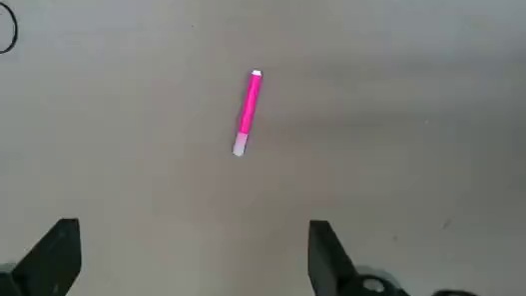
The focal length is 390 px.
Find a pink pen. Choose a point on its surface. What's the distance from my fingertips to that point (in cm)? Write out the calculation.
Where the fingertips would meet: at (196, 226), depth: about 15.6 cm
Pink pen: at (257, 75), depth: about 57.2 cm
Ahead = object depth - fingertip depth = 57.2 - 15.6 = 41.6 cm
Right of the fingertips: about 6.7 cm
Down from the fingertips: about -8.7 cm
Straight-line distance = sqrt(ahead^2 + right^2 + down^2) = sqrt(41.6^2 + 6.7^2 + (-8.7)^2) = 43.0 cm
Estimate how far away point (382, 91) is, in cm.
58.5
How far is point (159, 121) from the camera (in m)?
0.596
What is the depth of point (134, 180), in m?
0.611
